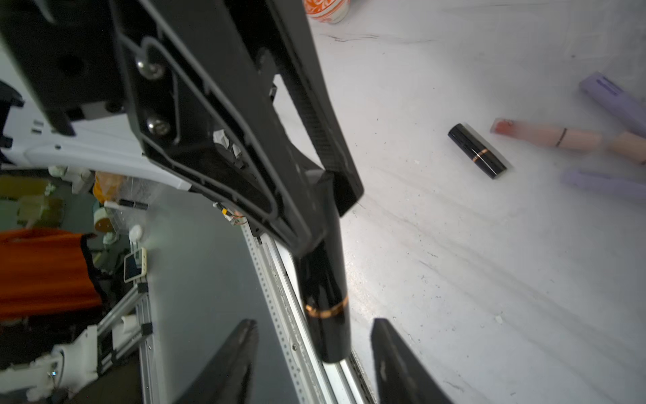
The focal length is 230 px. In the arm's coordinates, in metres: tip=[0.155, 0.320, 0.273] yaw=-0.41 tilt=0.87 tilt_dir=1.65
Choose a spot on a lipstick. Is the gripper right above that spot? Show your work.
Lipstick: at (474, 149)
Where the gripper would land: (407, 290)
Error right in the image ≈ 0.100 m
Error up in the image ≈ 0.161 m
Image right, in the arm's axes = (cos(yaw), sin(yaw)) = (cos(-0.41), sin(-0.41)) = (0.917, -0.399)
Image up, in the arm's axes = (-sin(yaw), cos(yaw)) = (0.399, 0.917)
Move = error right × image right + error up × image up = 0.100 × (0.917, -0.399) + 0.161 × (0.399, 0.917) = (0.156, 0.108) m
Target = tip + move = (0.155, 0.320) + (0.156, 0.108) = (0.311, 0.428) m
Distance to move = √(0.156² + 0.108²) = 0.190 m
Lined up (within 0.02 m)? 0.190 ≥ 0.02, so no
